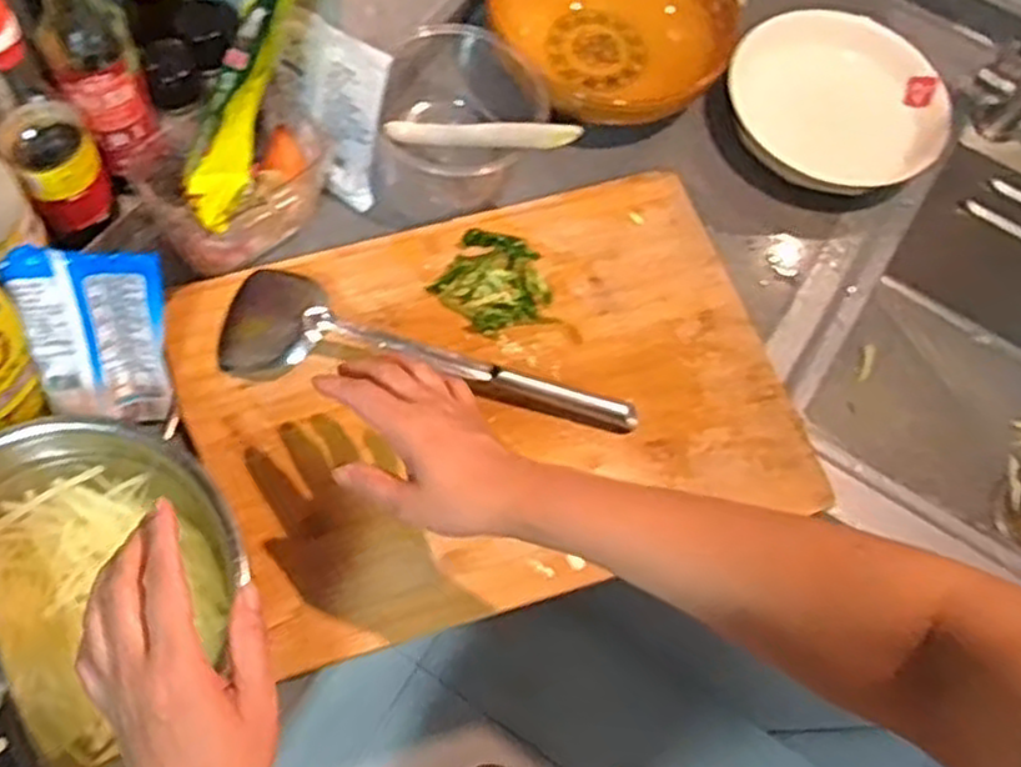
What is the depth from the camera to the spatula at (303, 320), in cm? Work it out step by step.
Edges: (216, 346), (634, 407)
Physical size parallel to the image plane ≈ 33.4 cm
Size in pixels = √((634 - 216)² + (407 - 346)²) = 422 px
Focal length ≈ 890 px
Distance from the camera = focal length × physical size / size in pixels = 890 × 33.4 / 422 = 70.4 cm
